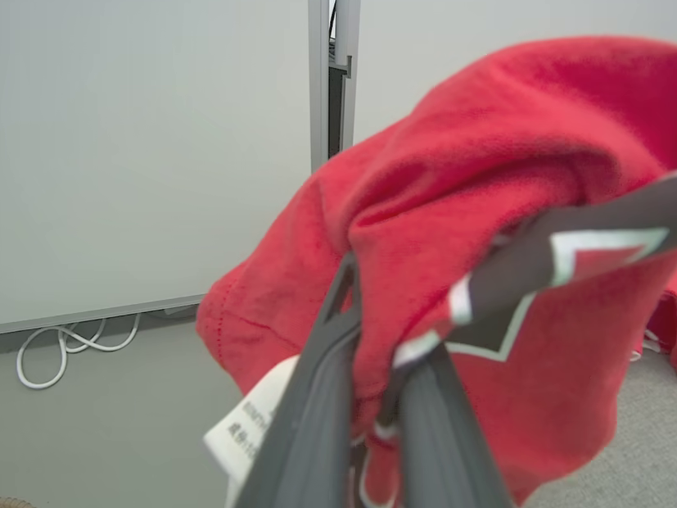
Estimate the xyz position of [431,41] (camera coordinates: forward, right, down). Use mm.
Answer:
(632, 152, -350)

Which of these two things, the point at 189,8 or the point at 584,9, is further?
the point at 584,9

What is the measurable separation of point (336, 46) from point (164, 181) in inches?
13.52

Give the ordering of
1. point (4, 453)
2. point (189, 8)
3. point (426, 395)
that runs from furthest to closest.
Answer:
point (4, 453), point (189, 8), point (426, 395)

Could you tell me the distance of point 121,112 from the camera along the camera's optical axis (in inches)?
23.22

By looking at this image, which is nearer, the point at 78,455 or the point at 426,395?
the point at 426,395

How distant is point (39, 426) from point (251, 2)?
2.310ft

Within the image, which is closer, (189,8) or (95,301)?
(189,8)

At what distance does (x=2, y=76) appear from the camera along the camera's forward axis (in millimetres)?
534

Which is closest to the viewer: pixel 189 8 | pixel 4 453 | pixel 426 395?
pixel 426 395

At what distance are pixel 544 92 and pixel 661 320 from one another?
26.5cm

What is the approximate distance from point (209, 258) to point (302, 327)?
67.7 cm

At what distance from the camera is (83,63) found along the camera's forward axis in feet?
1.795

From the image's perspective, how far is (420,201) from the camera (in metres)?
0.074

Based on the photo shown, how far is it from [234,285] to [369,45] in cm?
59.8

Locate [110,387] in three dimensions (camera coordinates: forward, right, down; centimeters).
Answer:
(70.6, -37.9, 22.3)

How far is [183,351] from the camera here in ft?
2.541

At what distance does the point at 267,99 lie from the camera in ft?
2.055

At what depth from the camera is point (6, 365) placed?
0.744m

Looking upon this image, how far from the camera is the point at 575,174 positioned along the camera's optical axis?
6.7cm

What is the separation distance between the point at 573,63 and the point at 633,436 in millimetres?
238

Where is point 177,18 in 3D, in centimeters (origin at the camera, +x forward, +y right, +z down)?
(54.4, -21.7, -31.7)

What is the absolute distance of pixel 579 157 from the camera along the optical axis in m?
0.064
